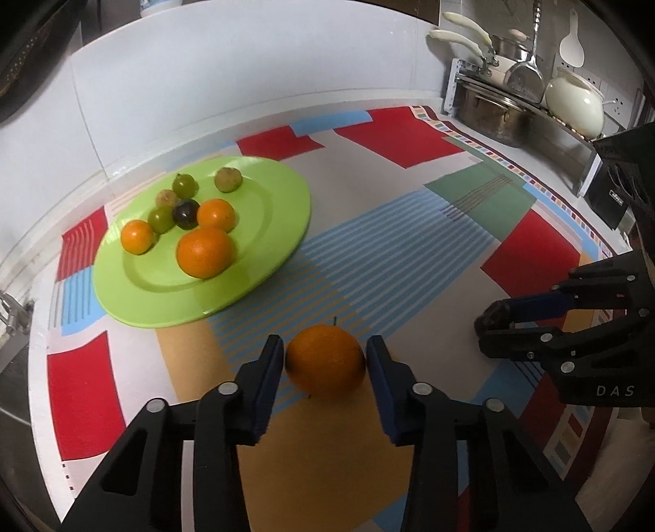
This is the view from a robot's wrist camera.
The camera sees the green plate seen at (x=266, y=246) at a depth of 17.7cm.
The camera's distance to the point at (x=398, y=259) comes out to 18.7cm.
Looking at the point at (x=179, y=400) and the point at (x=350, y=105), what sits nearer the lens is the point at (x=179, y=400).
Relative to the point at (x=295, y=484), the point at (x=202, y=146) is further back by 18.0cm.
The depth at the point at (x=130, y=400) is 11.5cm.
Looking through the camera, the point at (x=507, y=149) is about 38.7cm away.
